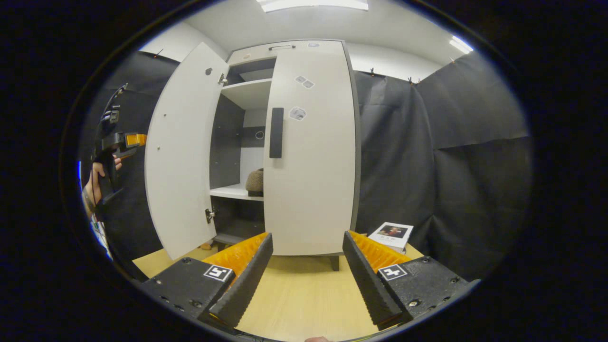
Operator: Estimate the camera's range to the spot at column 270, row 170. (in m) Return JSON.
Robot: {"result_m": 0.400}
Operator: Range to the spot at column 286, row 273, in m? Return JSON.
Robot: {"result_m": 0.418}
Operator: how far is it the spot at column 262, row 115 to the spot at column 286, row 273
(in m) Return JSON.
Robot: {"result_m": 0.808}
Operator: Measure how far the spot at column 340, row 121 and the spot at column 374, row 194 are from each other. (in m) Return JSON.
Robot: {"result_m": 0.725}
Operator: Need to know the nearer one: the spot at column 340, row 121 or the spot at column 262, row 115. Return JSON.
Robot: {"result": "spot at column 340, row 121"}
